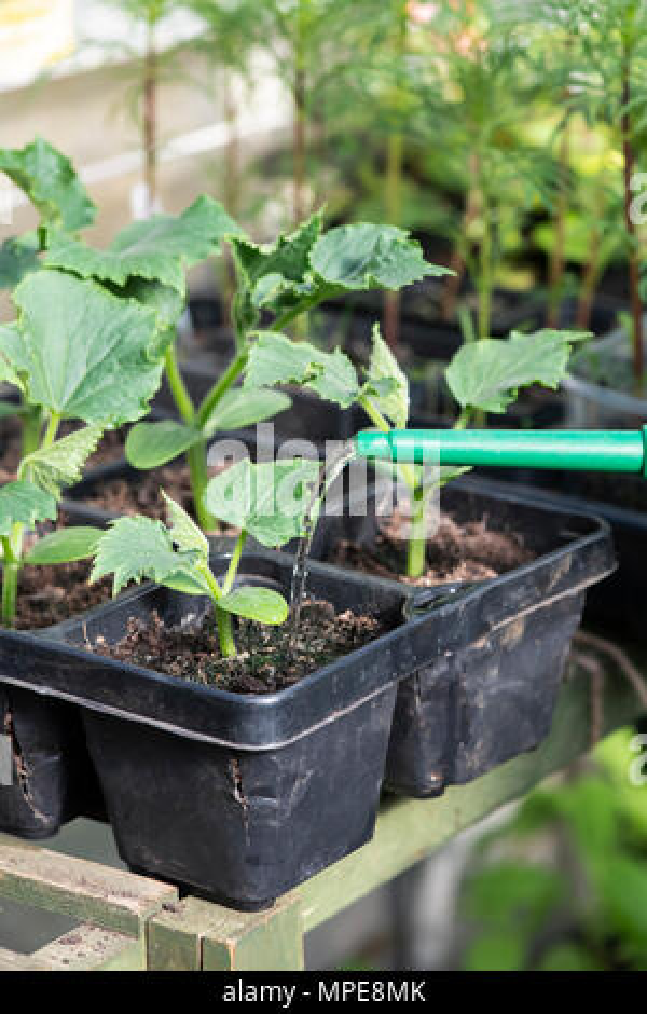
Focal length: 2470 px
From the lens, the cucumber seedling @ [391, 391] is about 691 millimeters away.
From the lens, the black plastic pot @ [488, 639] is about 703 millimeters away.
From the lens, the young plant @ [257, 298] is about 719 millimeters away.
